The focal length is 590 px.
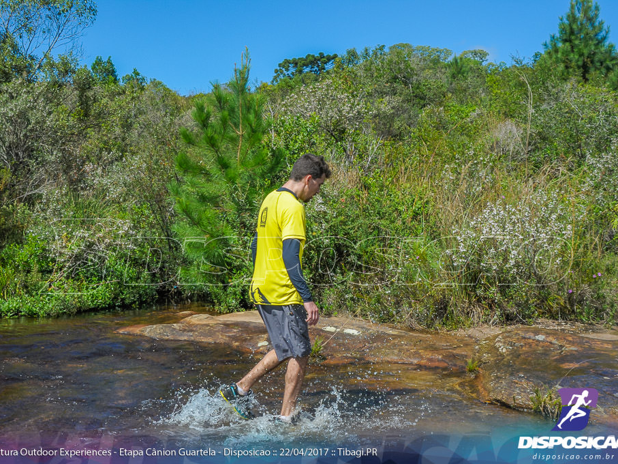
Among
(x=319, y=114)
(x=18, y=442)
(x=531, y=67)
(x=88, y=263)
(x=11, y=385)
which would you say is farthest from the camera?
(x=531, y=67)

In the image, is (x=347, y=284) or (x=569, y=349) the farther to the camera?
(x=347, y=284)

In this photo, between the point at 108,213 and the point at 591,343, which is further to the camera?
the point at 108,213

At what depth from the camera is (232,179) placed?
8.51 m

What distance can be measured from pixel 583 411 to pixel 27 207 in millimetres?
9802

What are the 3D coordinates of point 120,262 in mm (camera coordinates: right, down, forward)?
(-3157, 509, 9783)

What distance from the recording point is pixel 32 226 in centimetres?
1004

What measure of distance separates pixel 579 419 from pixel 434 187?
4.92 meters

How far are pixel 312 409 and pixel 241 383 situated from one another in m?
0.69

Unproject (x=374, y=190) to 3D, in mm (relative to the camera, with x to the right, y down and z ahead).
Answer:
(974, -625, 8742)

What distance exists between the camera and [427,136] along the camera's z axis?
1270 cm

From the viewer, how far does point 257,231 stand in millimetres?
4460

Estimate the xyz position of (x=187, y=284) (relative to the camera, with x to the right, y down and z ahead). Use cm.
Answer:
(-193, 82, 923)

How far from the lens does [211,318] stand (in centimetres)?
818

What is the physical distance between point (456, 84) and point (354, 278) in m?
24.0

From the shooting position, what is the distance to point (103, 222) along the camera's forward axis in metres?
9.99

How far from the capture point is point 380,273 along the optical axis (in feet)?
26.9

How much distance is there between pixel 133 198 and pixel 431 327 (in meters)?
6.05

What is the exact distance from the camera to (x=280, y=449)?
402 centimetres

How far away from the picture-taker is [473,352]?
6398 mm

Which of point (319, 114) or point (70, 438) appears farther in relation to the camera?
point (319, 114)

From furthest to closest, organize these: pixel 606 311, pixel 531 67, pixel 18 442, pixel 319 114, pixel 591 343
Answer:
pixel 531 67, pixel 319 114, pixel 606 311, pixel 591 343, pixel 18 442

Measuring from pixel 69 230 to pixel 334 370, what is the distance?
589 cm
